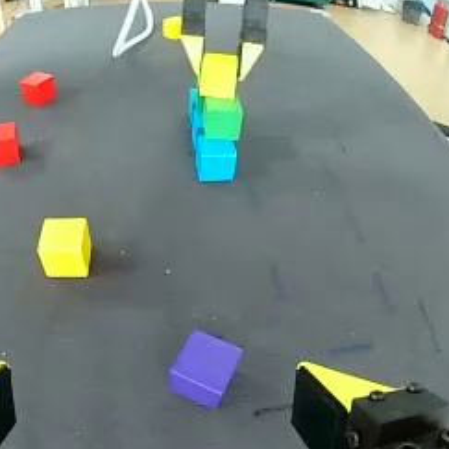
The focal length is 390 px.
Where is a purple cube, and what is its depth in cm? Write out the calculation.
Pixel: (206, 370)
Opposite edges: (178, 355), (231, 382)
Size in pixels = √((231 − 178)² + (382 − 355)²) = 59 px
Physical size ≈ 3.1 cm
Depth = focal length × physical size ÷ size in pixels = 390 × 3.1 ÷ 59 = 20.5 cm
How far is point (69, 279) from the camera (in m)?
0.268
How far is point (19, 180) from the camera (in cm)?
34.2
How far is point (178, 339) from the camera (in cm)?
23.6
